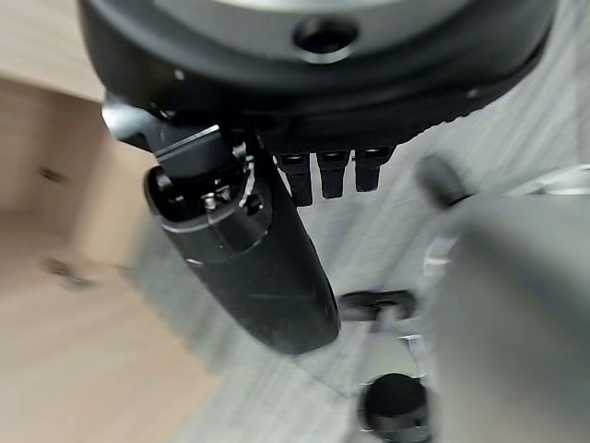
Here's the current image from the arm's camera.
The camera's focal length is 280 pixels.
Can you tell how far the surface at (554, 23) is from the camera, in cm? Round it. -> 51
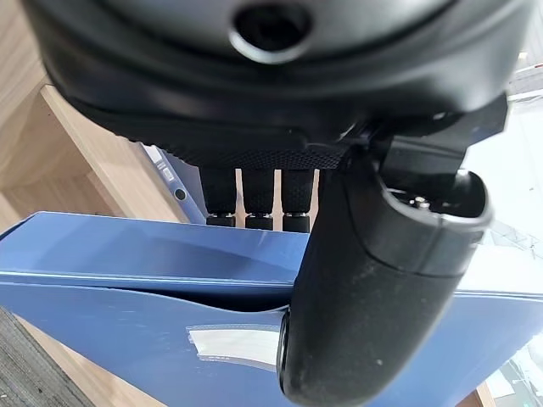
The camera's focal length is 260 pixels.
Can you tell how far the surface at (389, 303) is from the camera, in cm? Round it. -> 6
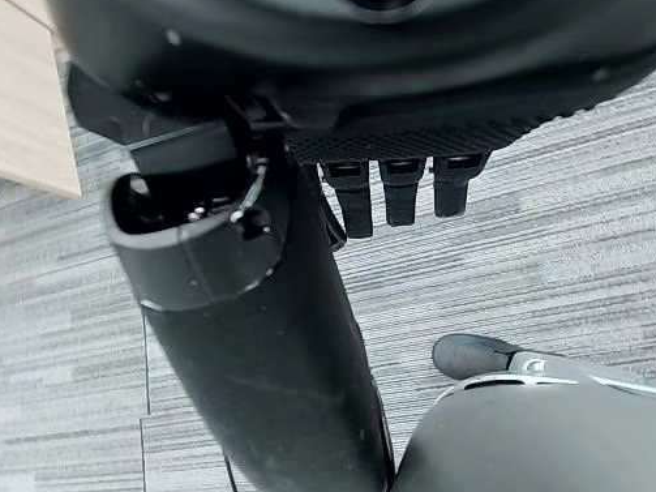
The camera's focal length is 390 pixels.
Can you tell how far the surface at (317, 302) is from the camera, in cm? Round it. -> 8
